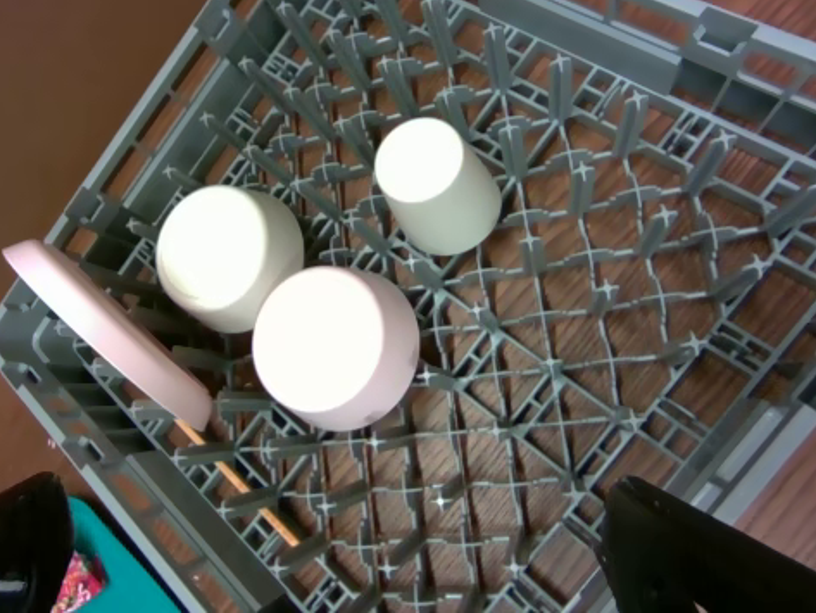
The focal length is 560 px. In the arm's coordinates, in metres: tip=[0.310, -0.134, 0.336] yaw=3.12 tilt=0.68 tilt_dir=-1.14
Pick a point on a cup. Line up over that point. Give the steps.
Cup: pixel (442, 185)
Where the gripper would land: (490, 426)
Error right in the image ≈ -0.014 m
Error up in the image ≈ 0.146 m
Image right, in the arm's axes = (cos(yaw), sin(yaw)) = (cos(3.12), sin(3.12)) = (-1.000, 0.022)
Image up, in the arm's axes = (-sin(yaw), cos(yaw)) = (-0.022, -1.000)
Move = error right · image right + error up · image up = -0.014 · (-1.000, 0.022) + 0.146 · (-0.022, -1.000) = (0.011, -0.146) m
New position = tip + move = (0.310, -0.134) + (0.011, -0.146) = (0.321, -0.280) m
Length of the move = √(0.011² + (-0.146)²) = 0.146 m
Already lined up (within 0.02 m)? 0.146 ≥ 0.02, so no
